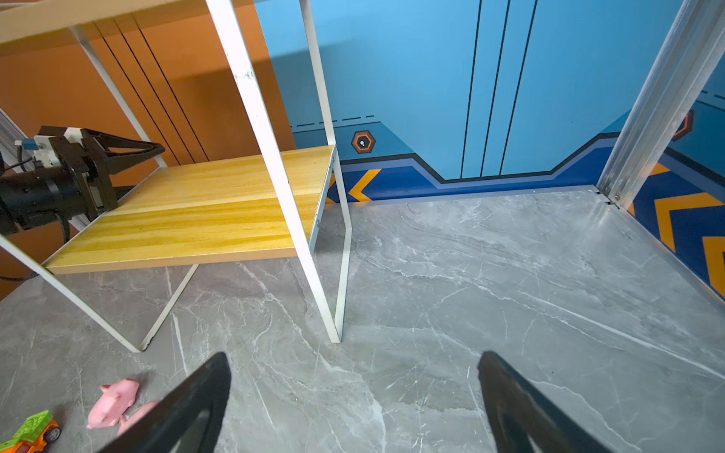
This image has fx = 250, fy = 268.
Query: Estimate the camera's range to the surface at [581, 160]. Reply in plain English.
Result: In camera coordinates, the surface at [581, 160] has a depth of 0.468 m.
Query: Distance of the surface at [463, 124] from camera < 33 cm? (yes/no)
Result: no
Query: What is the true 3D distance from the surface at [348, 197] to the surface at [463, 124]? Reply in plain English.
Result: The estimated distance from the surface at [463, 124] to the surface at [348, 197] is 0.265 m.
